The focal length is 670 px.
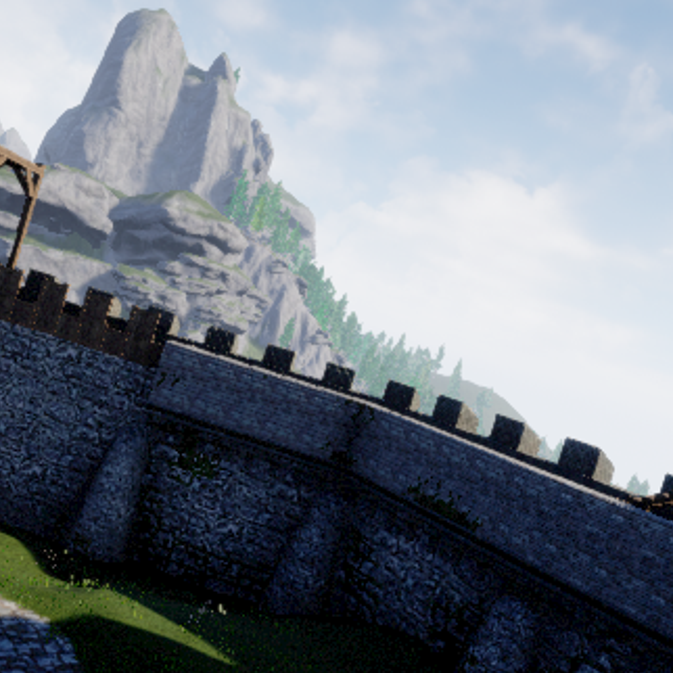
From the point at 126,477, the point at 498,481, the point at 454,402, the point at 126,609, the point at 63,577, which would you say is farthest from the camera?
the point at 454,402

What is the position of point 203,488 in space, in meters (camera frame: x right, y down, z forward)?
(-5.34, 6.10, 26.39)

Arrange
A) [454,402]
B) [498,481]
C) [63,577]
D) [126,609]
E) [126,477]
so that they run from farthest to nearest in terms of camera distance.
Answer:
[454,402]
[126,477]
[63,577]
[498,481]
[126,609]

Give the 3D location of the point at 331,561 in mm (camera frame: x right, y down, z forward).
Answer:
(-239, 8505, 25017)

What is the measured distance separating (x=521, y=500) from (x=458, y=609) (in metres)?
4.27

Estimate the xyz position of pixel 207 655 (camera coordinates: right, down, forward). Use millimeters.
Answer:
(-3335, 8241, 16965)

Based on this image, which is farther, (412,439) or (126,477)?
(126,477)

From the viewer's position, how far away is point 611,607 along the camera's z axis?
1743cm

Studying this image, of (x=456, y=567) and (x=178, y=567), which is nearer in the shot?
(x=456, y=567)

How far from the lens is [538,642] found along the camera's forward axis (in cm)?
1905

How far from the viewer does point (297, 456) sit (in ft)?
84.7

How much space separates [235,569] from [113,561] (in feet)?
15.3

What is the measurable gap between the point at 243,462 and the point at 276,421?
2.27 metres

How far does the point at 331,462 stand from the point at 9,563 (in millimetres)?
11695

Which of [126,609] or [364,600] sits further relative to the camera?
[364,600]

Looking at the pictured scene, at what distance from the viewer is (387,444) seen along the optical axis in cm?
2420

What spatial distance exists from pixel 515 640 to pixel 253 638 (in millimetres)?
7494

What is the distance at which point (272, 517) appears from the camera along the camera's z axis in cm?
2619

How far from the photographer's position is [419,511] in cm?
2264

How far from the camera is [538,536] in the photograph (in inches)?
761

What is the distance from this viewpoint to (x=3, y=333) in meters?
27.0

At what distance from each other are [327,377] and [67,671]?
17720mm

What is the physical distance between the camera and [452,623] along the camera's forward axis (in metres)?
21.2
